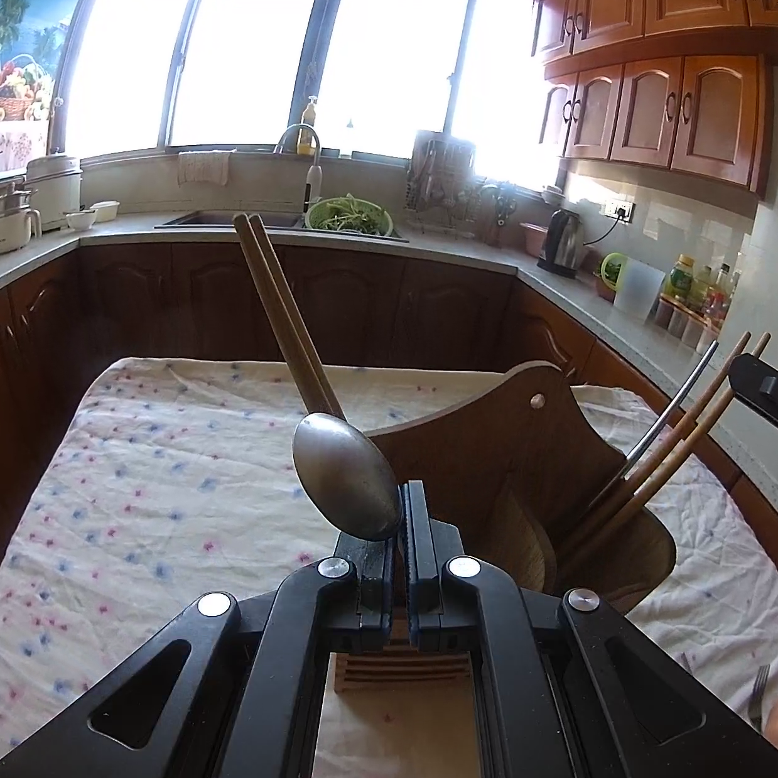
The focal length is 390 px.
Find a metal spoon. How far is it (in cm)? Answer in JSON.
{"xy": [348, 479], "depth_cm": 8.1}
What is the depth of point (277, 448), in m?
0.34
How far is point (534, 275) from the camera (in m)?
1.07
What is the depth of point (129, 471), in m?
0.28
